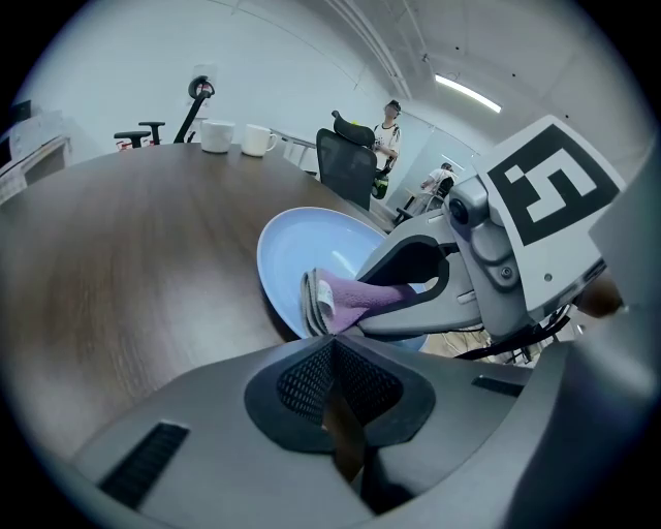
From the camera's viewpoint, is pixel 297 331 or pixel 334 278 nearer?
pixel 297 331

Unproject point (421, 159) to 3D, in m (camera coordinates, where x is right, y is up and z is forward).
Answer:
(2.300, 2.604, 3.210)

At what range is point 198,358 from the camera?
0.286 ft

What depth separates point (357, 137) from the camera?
0.798 m

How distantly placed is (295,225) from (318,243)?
44mm

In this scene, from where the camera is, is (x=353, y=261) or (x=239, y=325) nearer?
(x=239, y=325)

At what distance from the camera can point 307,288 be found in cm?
13.4

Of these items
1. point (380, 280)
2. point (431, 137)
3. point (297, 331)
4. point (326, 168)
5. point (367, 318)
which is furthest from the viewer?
point (431, 137)

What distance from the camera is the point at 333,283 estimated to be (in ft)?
0.417

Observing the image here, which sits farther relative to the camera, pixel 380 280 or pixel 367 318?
pixel 380 280

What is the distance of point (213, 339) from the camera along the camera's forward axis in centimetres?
10.2

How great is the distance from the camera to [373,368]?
0.068 m

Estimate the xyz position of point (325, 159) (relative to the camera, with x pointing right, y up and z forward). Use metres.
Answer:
(-0.028, 0.558, 0.759)

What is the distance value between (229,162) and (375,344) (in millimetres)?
504

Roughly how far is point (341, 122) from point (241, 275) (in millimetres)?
989

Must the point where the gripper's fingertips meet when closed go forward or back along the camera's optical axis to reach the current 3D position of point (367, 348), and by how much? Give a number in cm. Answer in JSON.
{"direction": "back", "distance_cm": 2.4}

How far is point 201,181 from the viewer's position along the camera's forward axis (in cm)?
23.3

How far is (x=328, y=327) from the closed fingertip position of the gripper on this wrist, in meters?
0.011

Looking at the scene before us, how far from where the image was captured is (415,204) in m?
2.643

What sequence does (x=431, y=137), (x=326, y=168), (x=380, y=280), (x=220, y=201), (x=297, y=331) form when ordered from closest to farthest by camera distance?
(x=297, y=331) → (x=380, y=280) → (x=220, y=201) → (x=326, y=168) → (x=431, y=137)

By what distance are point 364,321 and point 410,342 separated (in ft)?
0.270

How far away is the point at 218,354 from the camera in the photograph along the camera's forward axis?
0.096 meters

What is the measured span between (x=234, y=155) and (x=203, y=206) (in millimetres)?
328

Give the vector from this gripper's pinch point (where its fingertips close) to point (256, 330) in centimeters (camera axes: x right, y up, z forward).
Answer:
(-7.4, -0.7, 1.5)

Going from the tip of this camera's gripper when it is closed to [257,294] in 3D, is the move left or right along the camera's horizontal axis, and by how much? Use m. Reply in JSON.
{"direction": "left", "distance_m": 0.082}

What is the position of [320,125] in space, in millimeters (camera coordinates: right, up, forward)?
(-198, 2638, 2439)

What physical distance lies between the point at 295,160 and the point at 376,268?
10.558 feet
